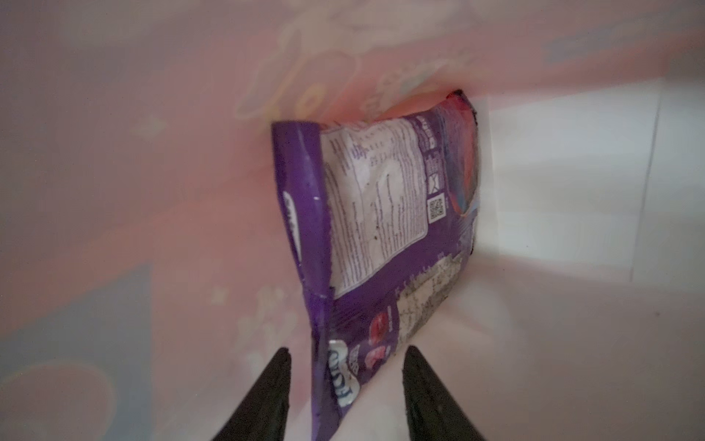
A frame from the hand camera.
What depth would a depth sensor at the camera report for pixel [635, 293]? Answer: 14.6 cm
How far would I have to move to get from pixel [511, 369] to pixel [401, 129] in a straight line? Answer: 15.4 cm
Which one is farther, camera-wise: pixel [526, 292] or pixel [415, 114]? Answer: pixel [526, 292]
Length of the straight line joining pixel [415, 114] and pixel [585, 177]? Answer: 15.2 cm
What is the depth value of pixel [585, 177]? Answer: 18.2 cm
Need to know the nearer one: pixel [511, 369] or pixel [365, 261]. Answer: pixel [365, 261]
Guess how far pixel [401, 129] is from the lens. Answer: 11.7 cm
